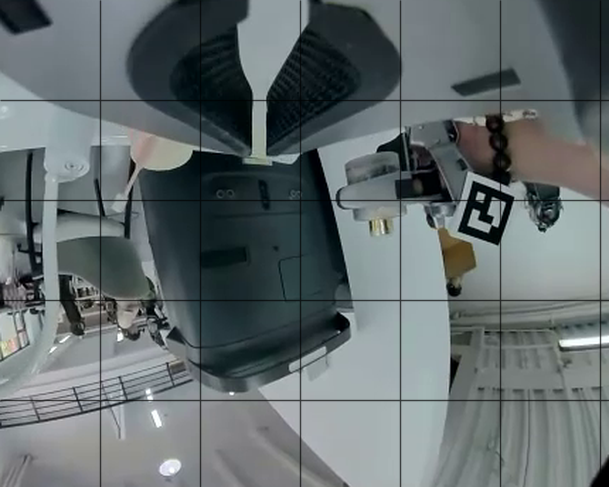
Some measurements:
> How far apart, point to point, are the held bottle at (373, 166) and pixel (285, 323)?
45.1 centimeters.
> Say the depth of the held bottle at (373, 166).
23.4 centimeters.
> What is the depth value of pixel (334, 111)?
7.2 centimeters.
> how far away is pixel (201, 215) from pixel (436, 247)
67.3 centimeters.
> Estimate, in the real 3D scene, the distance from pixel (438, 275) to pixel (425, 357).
24.0 centimeters.
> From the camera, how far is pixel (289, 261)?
58.9 centimeters.
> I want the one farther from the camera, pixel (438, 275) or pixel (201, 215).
Pixel (438, 275).
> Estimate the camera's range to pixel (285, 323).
55.0 centimeters.
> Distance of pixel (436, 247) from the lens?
63.8 centimeters.
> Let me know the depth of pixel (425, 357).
52.7 centimeters.
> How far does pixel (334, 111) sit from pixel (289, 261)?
52.8 centimeters.
